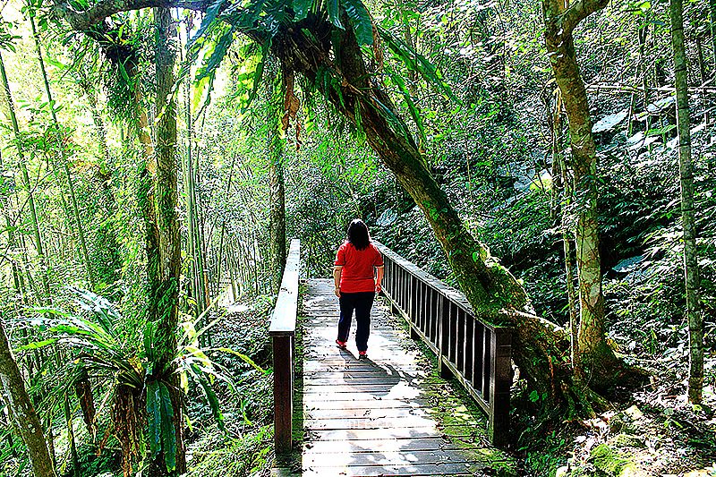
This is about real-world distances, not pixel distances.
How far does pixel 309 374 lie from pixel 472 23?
3.79m

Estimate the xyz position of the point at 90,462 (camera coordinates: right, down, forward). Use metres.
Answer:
(-3.34, 2.80, 6.02)

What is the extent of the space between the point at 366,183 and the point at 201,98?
5758 millimetres

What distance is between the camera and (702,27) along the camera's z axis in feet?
10.7

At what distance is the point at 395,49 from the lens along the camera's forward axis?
3213 millimetres

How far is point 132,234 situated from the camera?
3566 mm

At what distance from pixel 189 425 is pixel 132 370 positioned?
0.53 metres

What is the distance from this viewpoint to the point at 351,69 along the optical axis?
3.23 meters

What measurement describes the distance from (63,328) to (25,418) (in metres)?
0.53

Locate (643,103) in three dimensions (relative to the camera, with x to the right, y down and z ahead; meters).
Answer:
(2.87, -1.36, 4.85)

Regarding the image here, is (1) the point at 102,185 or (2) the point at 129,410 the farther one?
(1) the point at 102,185

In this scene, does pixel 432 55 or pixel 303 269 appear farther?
pixel 303 269

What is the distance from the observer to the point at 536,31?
3.40 meters

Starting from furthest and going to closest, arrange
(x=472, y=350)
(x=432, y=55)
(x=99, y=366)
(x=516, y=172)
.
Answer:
(x=516, y=172) > (x=432, y=55) > (x=472, y=350) > (x=99, y=366)

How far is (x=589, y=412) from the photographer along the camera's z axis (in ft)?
9.25

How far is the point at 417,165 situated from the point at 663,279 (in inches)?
73.0

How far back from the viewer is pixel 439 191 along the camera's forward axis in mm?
3477

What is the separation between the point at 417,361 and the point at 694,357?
2582mm

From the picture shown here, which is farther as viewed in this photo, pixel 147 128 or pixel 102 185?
pixel 102 185

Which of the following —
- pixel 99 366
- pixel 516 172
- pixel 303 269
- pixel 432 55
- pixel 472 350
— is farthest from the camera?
pixel 303 269

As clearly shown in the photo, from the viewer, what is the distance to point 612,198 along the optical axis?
5.29m

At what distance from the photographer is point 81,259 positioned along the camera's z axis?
22.8ft

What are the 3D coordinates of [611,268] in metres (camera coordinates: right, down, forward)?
(2.57, 0.30, 4.89)
